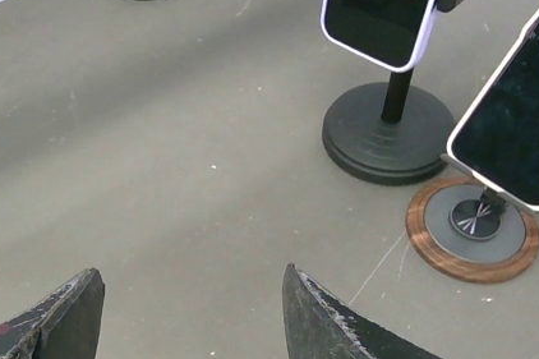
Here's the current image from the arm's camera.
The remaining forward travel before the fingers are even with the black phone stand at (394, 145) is 230 mm.
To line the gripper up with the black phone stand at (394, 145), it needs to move 162 mm to the right.
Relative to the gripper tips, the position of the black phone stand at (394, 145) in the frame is higher.
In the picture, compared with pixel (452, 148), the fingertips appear lower.
